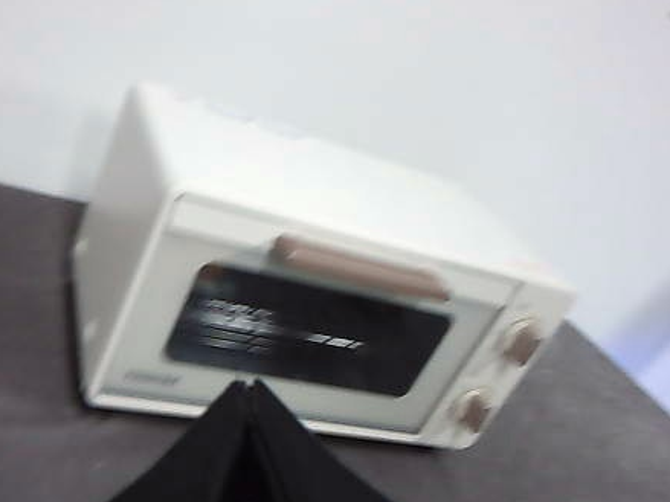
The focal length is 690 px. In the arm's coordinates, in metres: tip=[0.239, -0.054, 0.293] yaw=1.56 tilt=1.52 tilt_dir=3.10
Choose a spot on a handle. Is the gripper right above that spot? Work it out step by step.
Handle: at (304, 255)
Where the gripper would land: below the image
Offset right in the image ≈ 0.072 m
Offset up in the image ≈ 0.304 m
Image right, in the arm's axes = (cos(yaw), sin(yaw)) = (cos(1.56), sin(1.56)) = (0.011, 1.000)
Image up, in the arm's axes = (-sin(yaw), cos(yaw)) = (-1.000, 0.011)
Move = offset right · image right + offset up · image up = 0.072 · (0.011, 1.000) + 0.304 · (-1.000, 0.011) = (-0.303, 0.075) m
Goal = tip + move = (0.239, -0.054) + (-0.303, 0.075) = (-0.064, 0.021) m
Distance to move = √((-0.303)² + 0.075²) = 0.312 m
Lined up (within 0.02 m)? 0.312 ≥ 0.02, so no
